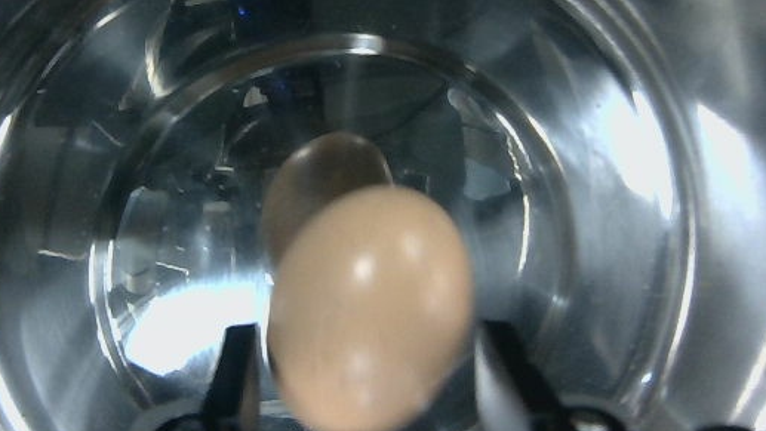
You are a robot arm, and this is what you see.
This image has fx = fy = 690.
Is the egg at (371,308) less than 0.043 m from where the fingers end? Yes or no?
Yes.
